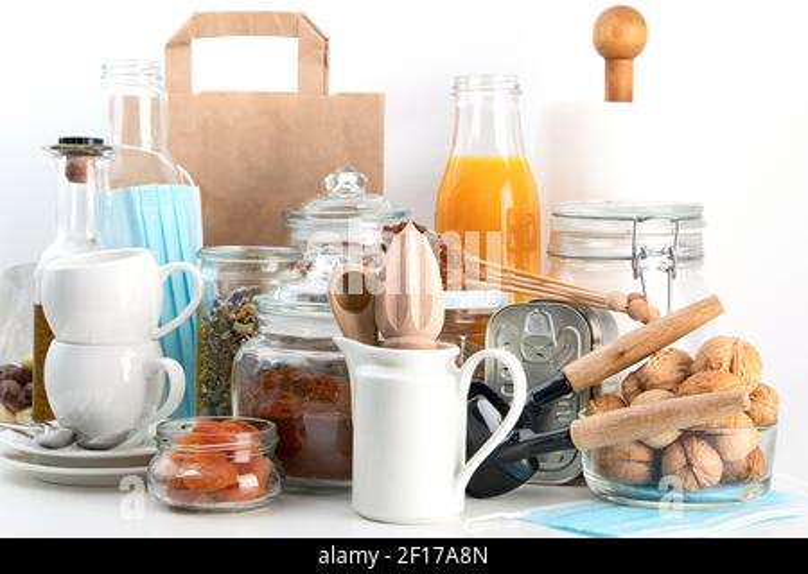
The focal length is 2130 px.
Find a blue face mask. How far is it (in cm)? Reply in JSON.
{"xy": [167, 244], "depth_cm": 162.9}
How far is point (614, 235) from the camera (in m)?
1.564
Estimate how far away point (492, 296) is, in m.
1.570
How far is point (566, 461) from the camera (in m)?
1.519
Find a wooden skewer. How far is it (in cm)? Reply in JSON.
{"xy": [555, 289], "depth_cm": 153.2}
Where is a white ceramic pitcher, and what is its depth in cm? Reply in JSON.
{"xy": [417, 429], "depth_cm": 139.7}
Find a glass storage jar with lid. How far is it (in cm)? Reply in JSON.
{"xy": [298, 384], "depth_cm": 147.5}
